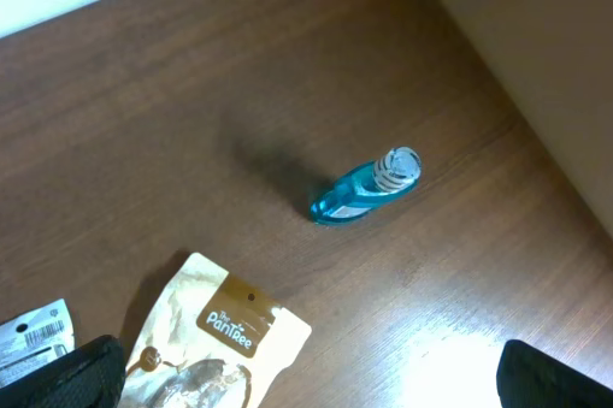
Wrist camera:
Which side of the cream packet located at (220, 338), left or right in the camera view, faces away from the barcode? Right.
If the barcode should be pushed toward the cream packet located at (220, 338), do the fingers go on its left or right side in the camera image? Left.
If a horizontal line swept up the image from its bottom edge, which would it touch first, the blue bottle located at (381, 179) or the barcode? The barcode.
